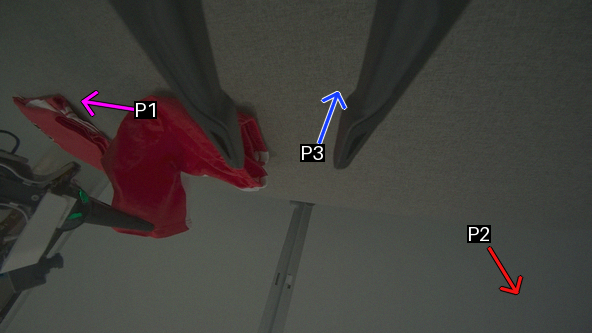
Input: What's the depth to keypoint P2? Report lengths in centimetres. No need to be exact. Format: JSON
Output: {"value_cm": 53}
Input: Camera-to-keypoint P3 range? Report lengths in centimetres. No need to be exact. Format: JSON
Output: {"value_cm": 22}
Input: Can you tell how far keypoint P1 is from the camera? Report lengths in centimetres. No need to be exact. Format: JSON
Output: {"value_cm": 35}
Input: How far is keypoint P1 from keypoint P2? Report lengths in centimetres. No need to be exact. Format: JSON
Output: {"value_cm": 99}
